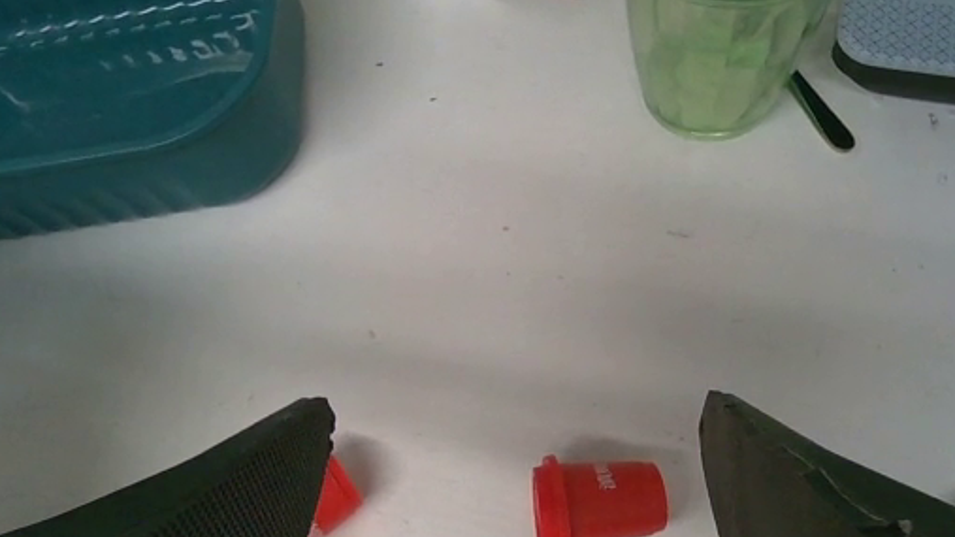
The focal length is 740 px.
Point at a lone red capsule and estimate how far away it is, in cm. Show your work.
Pixel: (599, 507)
Edge pixels: (533, 511), (667, 502)
Span in pixels = sqrt((667 - 533)^2 + (511 - 502)^2) = 134 px
True span ≈ 4.5 cm
Distance = focal length * true span / span in pixels = 740 * 4.5 / 134 = 24.9 cm
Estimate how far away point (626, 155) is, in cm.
33.1
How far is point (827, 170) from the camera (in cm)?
31.5
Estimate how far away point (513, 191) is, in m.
0.330
